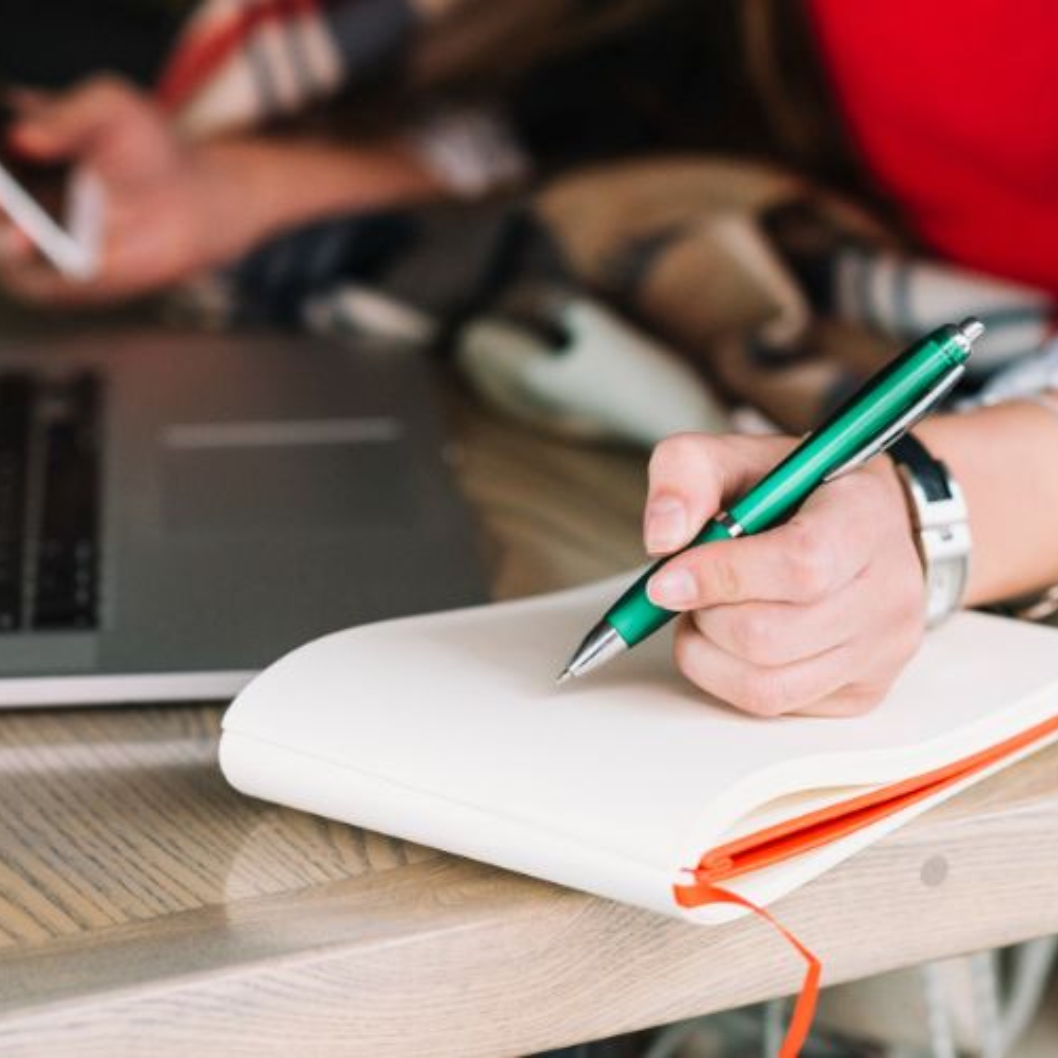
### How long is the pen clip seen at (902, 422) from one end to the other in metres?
Looks like 0.042 m.

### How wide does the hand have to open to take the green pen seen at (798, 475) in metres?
Just about 0.010 m.

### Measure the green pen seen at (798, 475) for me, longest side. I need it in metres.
0.131 m or so.

